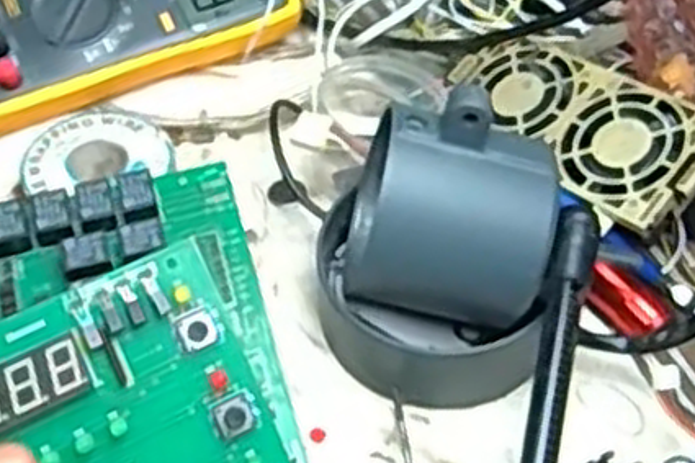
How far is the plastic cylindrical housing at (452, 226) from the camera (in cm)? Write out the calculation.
Edge pixels: (454, 87), (454, 410)
Actual span ≈ 13.3 cm
Span in the image = 410 − 87 = 323 px
Focal length ≈ 1110 px
Depth = focal length × actual span / span in the image = 1110 × 13.3 / 323 = 45.7 cm
